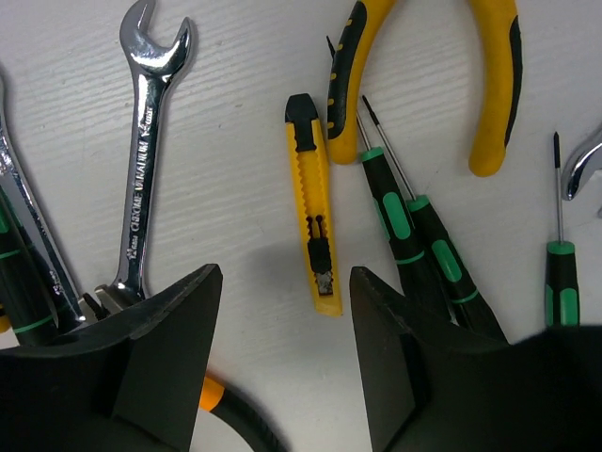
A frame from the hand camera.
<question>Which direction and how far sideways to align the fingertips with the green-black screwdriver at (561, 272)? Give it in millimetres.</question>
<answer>Right: 123 millimetres.</answer>
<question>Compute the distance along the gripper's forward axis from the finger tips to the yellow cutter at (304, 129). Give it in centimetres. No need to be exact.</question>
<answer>5 centimetres.</answer>
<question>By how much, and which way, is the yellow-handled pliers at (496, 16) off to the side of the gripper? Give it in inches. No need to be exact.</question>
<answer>Right: 3 inches.</answer>
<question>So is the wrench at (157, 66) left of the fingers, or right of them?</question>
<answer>Left.</answer>
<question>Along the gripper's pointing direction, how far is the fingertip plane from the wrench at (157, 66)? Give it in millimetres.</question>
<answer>66 millimetres.</answer>
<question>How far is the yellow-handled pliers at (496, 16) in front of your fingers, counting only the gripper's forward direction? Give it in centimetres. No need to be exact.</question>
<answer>6 centimetres.</answer>
